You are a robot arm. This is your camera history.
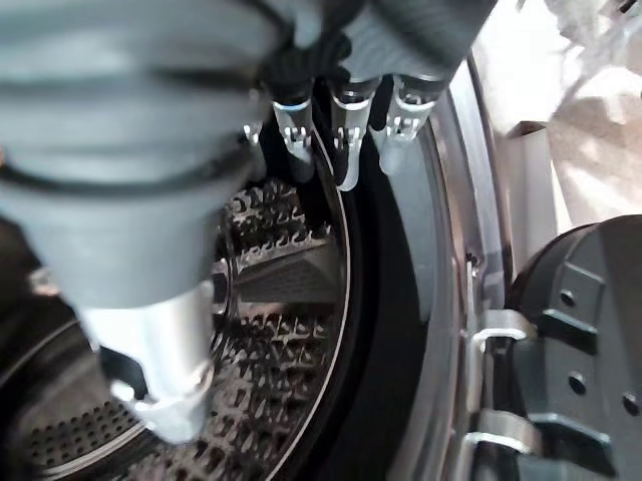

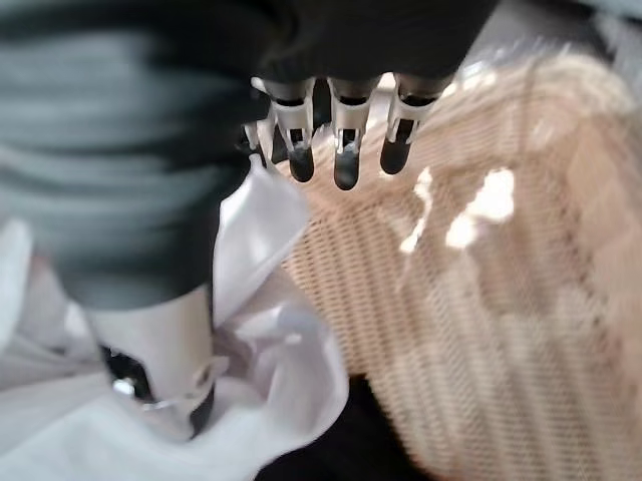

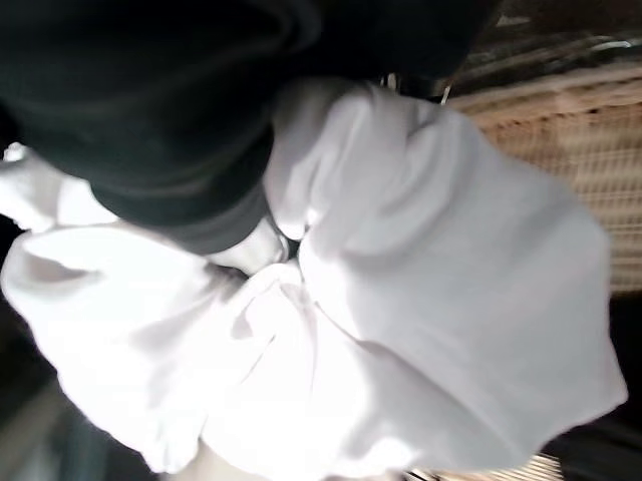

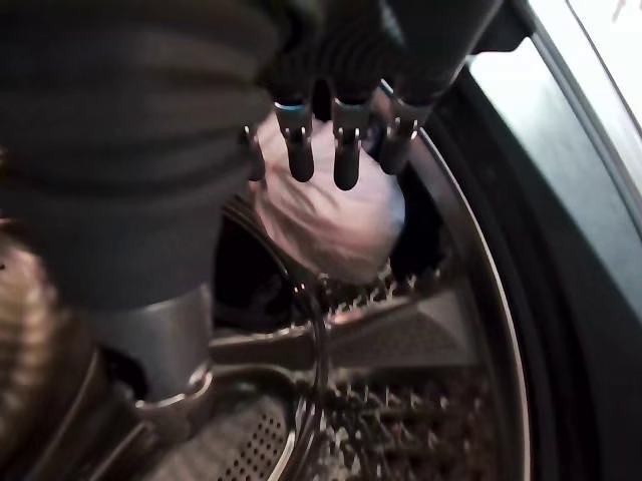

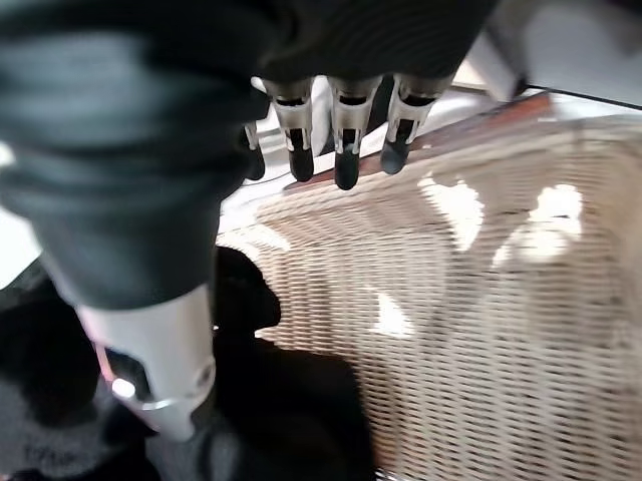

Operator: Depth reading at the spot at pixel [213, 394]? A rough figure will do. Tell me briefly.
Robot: 4 inches.
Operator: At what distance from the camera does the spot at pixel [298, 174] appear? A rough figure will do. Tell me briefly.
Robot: 7 inches or so.
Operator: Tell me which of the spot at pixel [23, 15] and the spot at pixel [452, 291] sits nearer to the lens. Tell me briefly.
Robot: Should be the spot at pixel [23, 15].
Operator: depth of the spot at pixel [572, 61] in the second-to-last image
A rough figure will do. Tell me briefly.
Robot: 6 inches.
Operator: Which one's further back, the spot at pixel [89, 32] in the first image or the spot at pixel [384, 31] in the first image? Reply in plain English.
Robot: The spot at pixel [384, 31] in the first image, by depth.
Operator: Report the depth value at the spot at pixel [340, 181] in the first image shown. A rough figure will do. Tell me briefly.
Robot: About 7 inches from the camera.
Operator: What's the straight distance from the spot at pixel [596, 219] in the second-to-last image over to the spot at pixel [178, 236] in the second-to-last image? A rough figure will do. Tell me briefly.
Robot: Somewhere around 6 inches.
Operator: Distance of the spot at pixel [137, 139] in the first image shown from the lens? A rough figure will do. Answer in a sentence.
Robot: It's about 2 inches away.
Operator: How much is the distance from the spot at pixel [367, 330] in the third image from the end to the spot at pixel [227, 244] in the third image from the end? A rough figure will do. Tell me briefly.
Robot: Looks like 2 inches.
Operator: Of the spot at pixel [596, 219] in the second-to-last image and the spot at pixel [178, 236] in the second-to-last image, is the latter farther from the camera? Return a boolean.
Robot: false
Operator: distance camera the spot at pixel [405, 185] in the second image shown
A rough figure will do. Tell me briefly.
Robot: Looks like 12 inches.
